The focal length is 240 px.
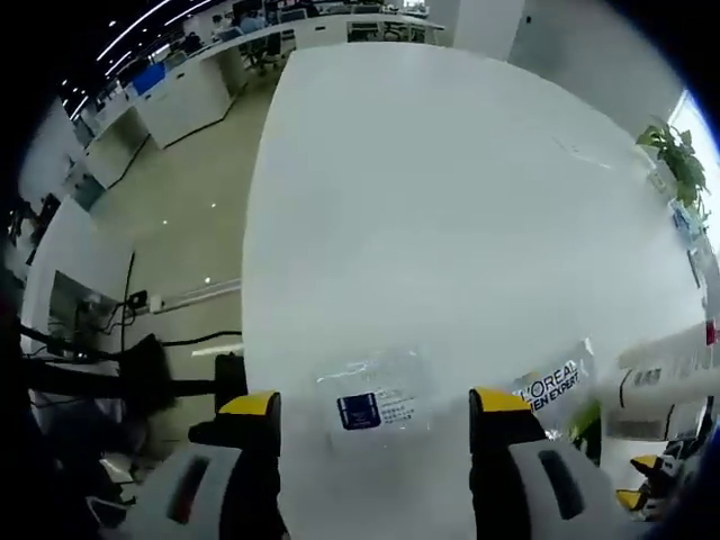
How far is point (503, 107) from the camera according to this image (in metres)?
0.264

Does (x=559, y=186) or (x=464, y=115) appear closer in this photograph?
(x=559, y=186)

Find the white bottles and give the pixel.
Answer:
(664, 377)

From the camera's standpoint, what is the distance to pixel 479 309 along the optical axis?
0.485 ft

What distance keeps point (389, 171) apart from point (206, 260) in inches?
44.66

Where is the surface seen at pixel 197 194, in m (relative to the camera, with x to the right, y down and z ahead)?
(-1.098, -0.569, 1.126)

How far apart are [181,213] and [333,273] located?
5.044 ft

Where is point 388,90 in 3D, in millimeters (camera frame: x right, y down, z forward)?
(26, -279, 257)

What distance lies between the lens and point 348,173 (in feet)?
0.619

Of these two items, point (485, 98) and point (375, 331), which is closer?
point (375, 331)

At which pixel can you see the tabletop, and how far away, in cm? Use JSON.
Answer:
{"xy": [450, 203], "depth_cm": 17.9}

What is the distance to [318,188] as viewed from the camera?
0.598 ft

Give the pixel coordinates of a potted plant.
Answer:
(680, 171)

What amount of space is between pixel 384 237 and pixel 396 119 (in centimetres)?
16.7

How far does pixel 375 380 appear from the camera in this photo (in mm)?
132

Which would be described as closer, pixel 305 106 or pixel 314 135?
pixel 314 135

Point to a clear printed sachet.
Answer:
(554, 386)

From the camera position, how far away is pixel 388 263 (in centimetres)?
15.8

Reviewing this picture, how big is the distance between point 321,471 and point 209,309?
103.0 cm

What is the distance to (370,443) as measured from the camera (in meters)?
0.118

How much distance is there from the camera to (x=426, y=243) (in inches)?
6.48
